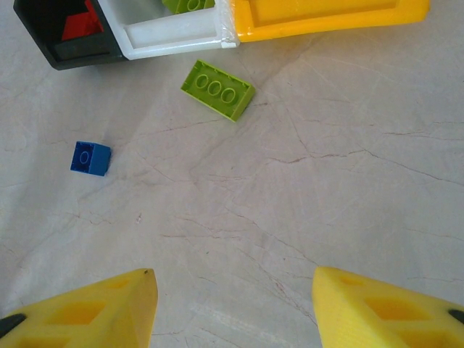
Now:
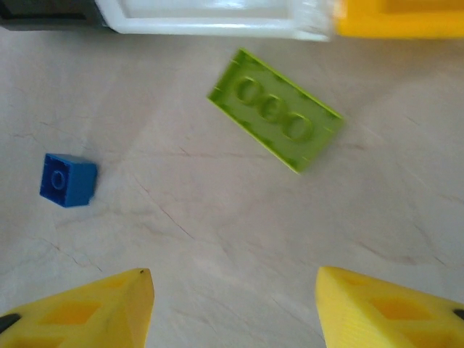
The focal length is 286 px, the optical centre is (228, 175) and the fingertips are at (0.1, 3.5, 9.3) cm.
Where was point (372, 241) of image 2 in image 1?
[277, 154]
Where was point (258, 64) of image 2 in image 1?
[209, 67]
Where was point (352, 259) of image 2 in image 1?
[267, 167]
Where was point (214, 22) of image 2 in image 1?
[181, 43]
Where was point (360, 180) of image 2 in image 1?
[267, 121]
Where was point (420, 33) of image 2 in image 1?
[274, 35]
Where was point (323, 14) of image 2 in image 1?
[231, 32]
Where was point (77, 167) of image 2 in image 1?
[98, 147]
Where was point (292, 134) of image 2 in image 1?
[227, 100]
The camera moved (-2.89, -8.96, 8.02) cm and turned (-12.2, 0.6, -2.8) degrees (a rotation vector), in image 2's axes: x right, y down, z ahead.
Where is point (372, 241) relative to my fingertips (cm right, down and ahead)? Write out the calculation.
Match in image 1: (277, 154)
Lens distortion: small
Corrected for the turn = (277, 154) rotated by (12.2, -0.6, 2.8) degrees = (278, 93)
Shift in y = 93 - 241 = -148 px
Pixels from centre = 93 - 175 = -82 px
Depth = (focal length × move down - pixels from centre × move ahead) / shift = (286 × (-8.96) - (-82) × 8.02) / (-148) = (-2562.56 - (-657.64)) / (-148) = -1904.92 / (-148) = 12.9 cm
Right of the camera = (x - centre x) × depth / focal length = (372 - 228) × 12.9 / 286 = 6.5 cm
Down from the camera = (y - centre y) × depth / focal length = (241 - 175) × 12.9 / 286 = 3.0 cm
From the fingertips = (right, down, depth) - fingertips = (6.5, 3.0, 12.9) - (0.1, 3.5, 9.3) = (6.4, -0.5, 3.6) cm
Between the fingers? no
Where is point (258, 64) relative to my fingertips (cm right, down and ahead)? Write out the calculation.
Match in image 1: (209, 67)
Lens distortion: small
Corrected for the turn = (209, 67) rotated by (12.2, -0.6, 2.8) degrees = (211, -11)
Shift in y = -11 - 64 = -75 px
Pixels from centre = -11 - 175 = -186 px
Depth = (focal length × move down - pixels from centre × move ahead) / shift = (286 × (-8.96) - (-186) × 8.02) / (-75) = (-2562.56 - (-1491.72)) / (-75) = -1070.84 / (-75) = 14.3 cm
Right of the camera = (x - centre x) × depth / focal length = (258 - 228) × 14.3 / 286 = 1.5 cm
Down from the camera = (y - centre y) × depth / focal length = (64 - 175) × 14.3 / 286 = -5.6 cm
From the fingertips = (right, down, depth) - fingertips = (1.5, -5.6, 14.3) - (0.1, 3.5, 9.3) = (1.4, -9.1, 5.0) cm
Between the fingers? no
